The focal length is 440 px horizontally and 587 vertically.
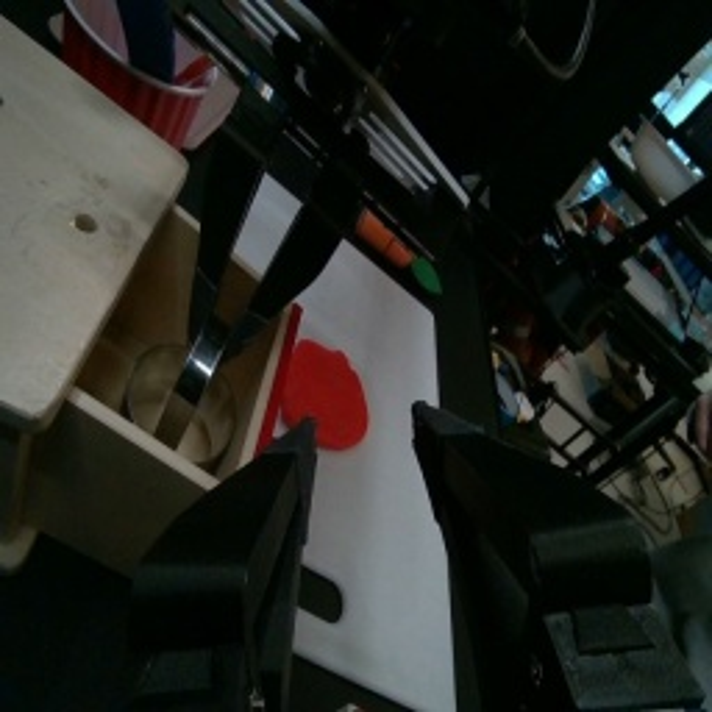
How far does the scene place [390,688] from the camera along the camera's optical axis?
287mm

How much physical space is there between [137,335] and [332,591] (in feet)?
0.597

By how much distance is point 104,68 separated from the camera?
10.01 inches

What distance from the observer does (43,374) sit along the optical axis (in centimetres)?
13.6

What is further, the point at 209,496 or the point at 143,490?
the point at 143,490

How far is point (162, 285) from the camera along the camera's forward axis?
0.838ft

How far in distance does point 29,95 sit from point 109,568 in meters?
0.176

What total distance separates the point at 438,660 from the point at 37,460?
27.3 centimetres

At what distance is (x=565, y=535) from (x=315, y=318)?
0.370m

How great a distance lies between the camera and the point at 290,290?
0.719ft

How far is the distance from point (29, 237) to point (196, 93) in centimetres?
16.2

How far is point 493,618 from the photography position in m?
0.103

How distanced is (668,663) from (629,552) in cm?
1.3

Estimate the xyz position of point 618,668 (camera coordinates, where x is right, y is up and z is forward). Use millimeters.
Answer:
(39, -35, 65)

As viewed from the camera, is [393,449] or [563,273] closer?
[393,449]

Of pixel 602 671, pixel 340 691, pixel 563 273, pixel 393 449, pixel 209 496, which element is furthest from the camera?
pixel 563 273

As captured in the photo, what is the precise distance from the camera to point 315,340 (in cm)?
41.4

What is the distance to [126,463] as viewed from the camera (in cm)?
17.3

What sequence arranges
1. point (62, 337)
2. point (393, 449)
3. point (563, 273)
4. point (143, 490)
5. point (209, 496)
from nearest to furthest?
point (209, 496)
point (62, 337)
point (143, 490)
point (393, 449)
point (563, 273)

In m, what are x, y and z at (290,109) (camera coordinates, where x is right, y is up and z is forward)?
(-0.029, 0.080, 0.182)

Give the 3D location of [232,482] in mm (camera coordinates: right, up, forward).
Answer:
(-29, -21, 99)

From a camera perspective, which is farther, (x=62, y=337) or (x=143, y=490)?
(x=143, y=490)

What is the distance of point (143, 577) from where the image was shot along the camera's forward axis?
0.232 feet
